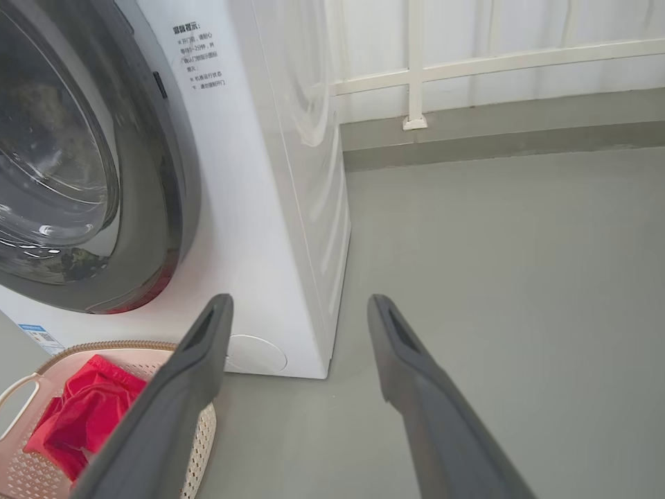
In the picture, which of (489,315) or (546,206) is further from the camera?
(546,206)

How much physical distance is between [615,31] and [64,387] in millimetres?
1385

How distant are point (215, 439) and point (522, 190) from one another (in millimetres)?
813

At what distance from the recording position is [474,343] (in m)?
0.53

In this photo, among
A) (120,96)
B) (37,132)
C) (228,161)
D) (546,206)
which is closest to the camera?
(120,96)

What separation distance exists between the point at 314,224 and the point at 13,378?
0.68 meters

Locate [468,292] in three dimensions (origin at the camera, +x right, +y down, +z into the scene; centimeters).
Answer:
(23.3, 7.5, 61.2)

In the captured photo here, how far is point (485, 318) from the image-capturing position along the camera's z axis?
22.27 inches

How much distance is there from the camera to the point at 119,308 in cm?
38.1

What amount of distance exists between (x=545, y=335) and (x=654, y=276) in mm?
229

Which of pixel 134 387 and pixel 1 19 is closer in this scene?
pixel 1 19

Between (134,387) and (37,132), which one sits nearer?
(37,132)

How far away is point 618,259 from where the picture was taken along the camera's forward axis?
0.63m

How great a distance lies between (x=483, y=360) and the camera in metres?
0.51

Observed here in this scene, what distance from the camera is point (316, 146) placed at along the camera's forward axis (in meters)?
0.45

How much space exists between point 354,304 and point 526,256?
332 millimetres

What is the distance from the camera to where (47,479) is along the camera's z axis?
404mm

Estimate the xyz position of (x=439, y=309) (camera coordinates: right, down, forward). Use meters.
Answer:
(0.178, 0.101, 0.591)

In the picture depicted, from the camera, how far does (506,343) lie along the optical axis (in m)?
0.53

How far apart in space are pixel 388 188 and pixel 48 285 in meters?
0.77

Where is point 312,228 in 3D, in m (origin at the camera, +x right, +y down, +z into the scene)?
(-0.024, -0.025, 0.413)

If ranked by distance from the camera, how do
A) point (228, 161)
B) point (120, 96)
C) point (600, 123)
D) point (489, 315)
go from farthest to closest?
point (600, 123) > point (489, 315) > point (228, 161) > point (120, 96)

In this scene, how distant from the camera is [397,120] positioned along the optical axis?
103.0cm
